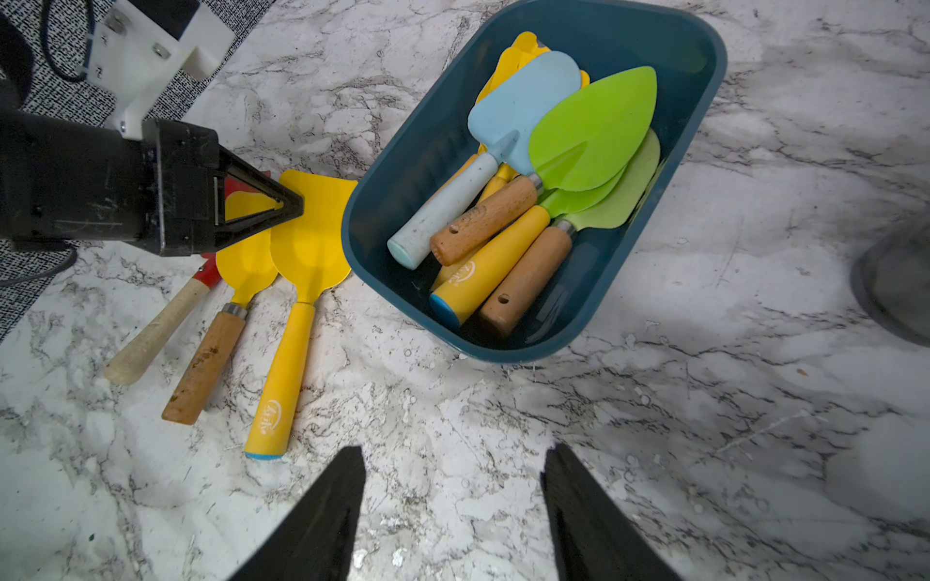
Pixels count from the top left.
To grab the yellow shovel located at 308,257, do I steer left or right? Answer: left
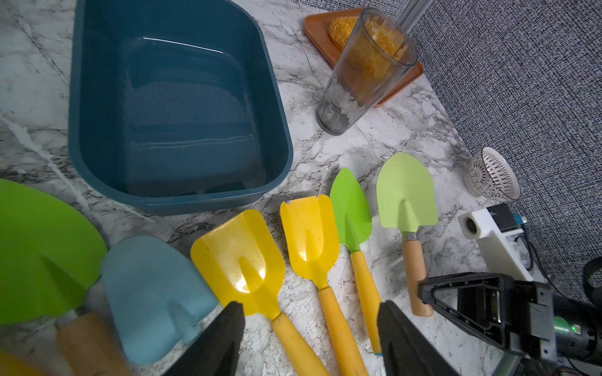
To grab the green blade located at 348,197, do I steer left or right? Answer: right
